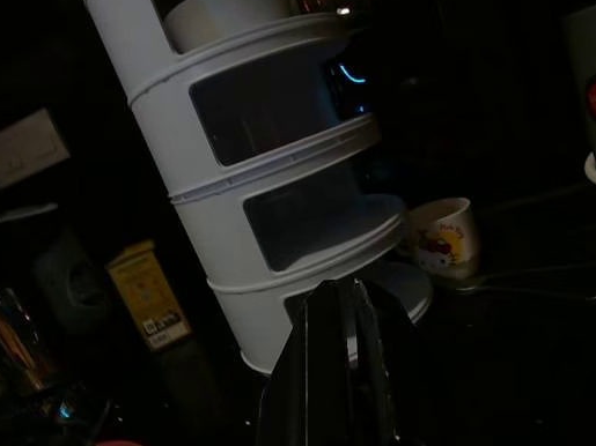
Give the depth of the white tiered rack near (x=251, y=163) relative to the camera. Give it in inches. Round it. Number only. 16
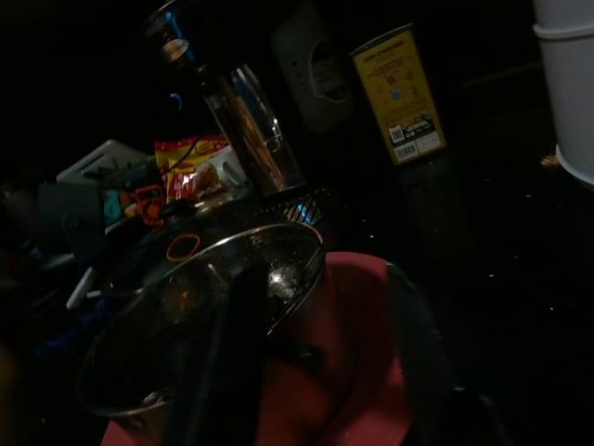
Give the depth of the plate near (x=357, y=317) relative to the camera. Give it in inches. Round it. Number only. 9
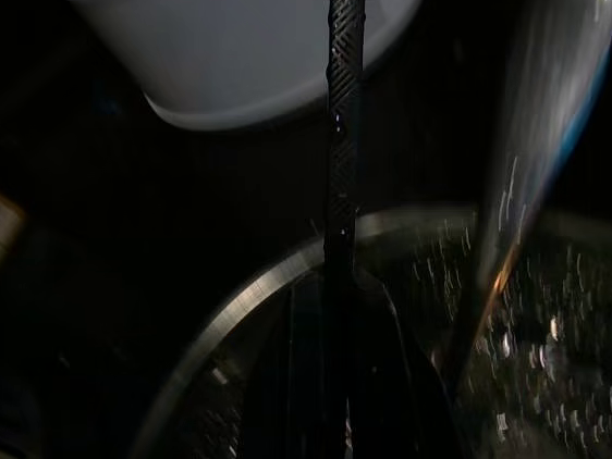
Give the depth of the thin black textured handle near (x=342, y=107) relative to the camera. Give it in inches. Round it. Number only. 3
